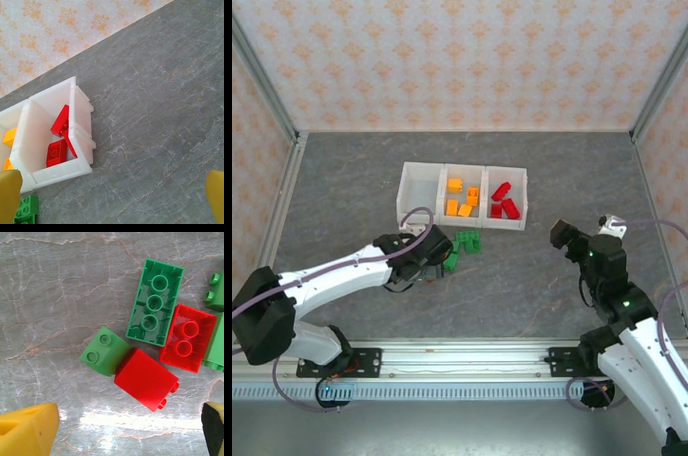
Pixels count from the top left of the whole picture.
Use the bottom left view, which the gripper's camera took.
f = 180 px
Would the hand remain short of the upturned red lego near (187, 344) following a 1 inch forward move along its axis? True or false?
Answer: True
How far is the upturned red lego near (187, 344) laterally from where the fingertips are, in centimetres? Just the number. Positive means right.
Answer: 4.8
